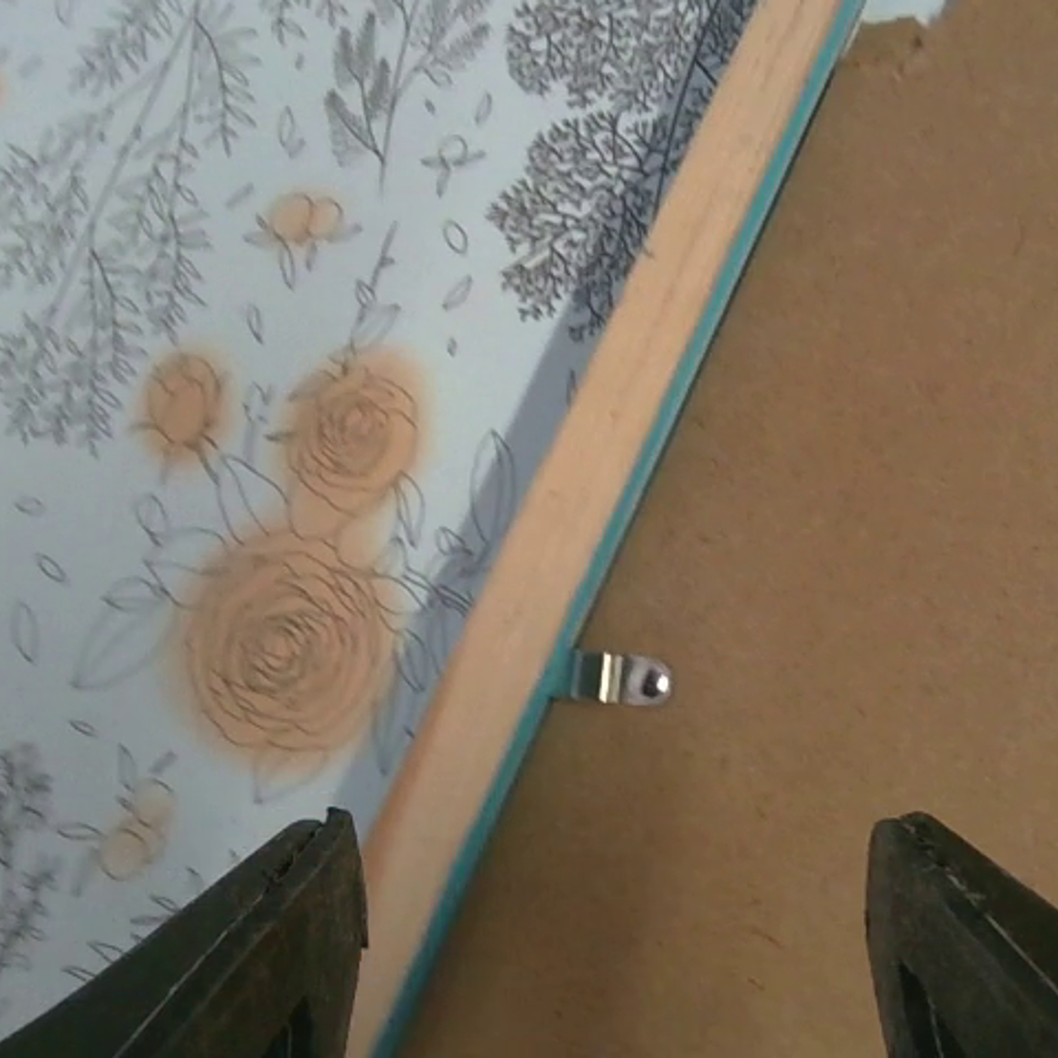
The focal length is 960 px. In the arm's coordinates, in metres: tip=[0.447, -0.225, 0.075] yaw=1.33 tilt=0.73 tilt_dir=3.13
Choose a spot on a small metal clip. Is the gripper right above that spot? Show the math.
Small metal clip: pixel (611, 677)
Spot straight below the gripper: (688, 839)
Offset right in the picture: about -0.010 m
Offset up in the picture: about 0.025 m
Picture right, in the arm's axes = (cos(yaw), sin(yaw)) = (cos(1.33), sin(1.33)) = (0.238, 0.971)
Picture up, in the arm's axes = (-sin(yaw), cos(yaw)) = (-0.971, 0.238)
Move = offset right * picture right + offset up * picture up = -0.010 * (0.238, 0.971) + 0.025 * (-0.971, 0.238) = (-0.027, -0.004) m
Target = tip + move = (0.447, -0.225) + (-0.027, -0.004) = (0.420, -0.229) m
Length of the move = sqrt((-0.027)^2 + (-0.004)^2) = 0.027 m
Lined up (within 0.02 m)? 0.027 >= 0.02, so no
